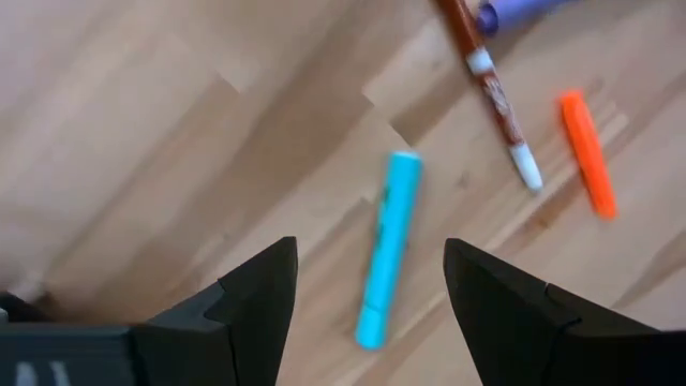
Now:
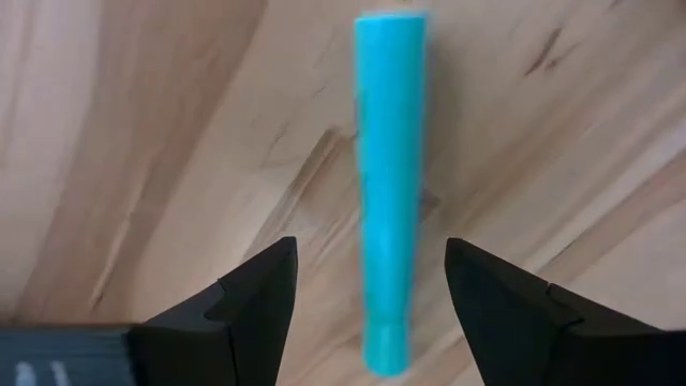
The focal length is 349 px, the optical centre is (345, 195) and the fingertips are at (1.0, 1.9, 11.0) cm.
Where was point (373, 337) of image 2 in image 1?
[365, 321]
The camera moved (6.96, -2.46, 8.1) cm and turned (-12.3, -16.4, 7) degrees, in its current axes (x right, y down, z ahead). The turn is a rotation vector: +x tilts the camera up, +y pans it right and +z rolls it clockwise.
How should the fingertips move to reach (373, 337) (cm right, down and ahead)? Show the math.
Same point in image 1: (365, 321)
Lens distortion: small
Without the rotation = (365, 321) rotated by (12.3, 16.4, -7) degrees = (477, 237)
Disparity in x = 477 - 373 = 104 px
Pixels from centre = 477 - 345 = 132 px
Depth = (focal length * move right - pixels from centre * move ahead) / disparity = (349 * 6.96 - 132 * 8.1) / 104 = (2429.04 - 1069.2) / 104 = 1359.84 / 104 = 13.1 cm
Right of the camera = (x - centre x) * depth / focal length = (373 - 345) * 13.1 / 349 = 1.1 cm
Down from the camera = (y - centre y) * depth / focal length = (337 - 195) * 13.1 / 349 = 5.3 cm
Offset = (right, down, depth) - fingertips = (1.1, 5.3, 13.1) - (1.0, 1.9, 11.0) = (0.1, 3.4, 2.1) cm
Between the fingers? no
